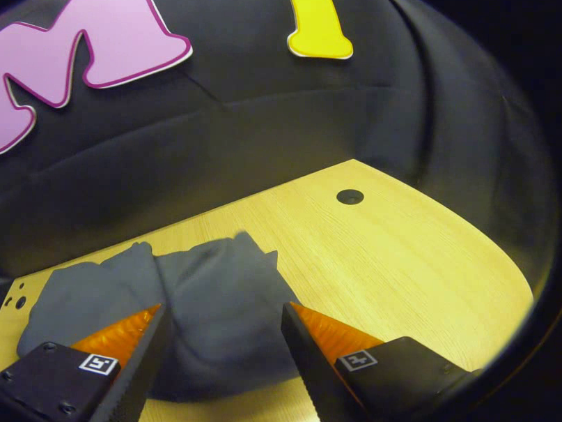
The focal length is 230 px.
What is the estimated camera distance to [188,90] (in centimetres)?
25.5

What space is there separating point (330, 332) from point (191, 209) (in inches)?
15.30

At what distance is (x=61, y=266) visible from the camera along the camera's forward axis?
322mm

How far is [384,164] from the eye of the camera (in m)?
0.591

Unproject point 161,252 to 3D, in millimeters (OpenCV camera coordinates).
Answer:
(-219, 90, 364)

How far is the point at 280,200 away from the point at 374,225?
0.201 metres

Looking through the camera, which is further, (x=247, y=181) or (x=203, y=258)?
(x=247, y=181)

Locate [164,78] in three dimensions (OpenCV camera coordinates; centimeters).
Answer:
(-14.3, -21.0, 22.3)

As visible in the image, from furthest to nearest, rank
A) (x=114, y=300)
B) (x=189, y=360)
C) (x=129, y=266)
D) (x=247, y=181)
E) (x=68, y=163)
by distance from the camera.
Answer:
(x=247, y=181)
(x=129, y=266)
(x=114, y=300)
(x=68, y=163)
(x=189, y=360)

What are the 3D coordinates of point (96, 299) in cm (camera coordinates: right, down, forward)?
(-29.4, 17.4, 24.7)

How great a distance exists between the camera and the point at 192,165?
0.352 m

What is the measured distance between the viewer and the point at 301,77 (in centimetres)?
32.5

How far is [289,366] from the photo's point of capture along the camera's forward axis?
17.6 cm

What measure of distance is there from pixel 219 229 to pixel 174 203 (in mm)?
105

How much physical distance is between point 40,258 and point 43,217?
17.6 cm

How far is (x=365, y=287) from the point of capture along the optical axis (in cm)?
27.1

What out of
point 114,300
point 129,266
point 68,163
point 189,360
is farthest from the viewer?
point 129,266

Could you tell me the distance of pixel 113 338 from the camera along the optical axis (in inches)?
2.90

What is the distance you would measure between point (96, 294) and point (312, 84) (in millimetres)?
576

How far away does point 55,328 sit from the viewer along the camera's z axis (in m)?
0.145

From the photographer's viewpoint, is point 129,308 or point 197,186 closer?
point 129,308

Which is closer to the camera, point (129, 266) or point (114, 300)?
point (114, 300)

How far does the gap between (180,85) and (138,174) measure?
7.06 inches
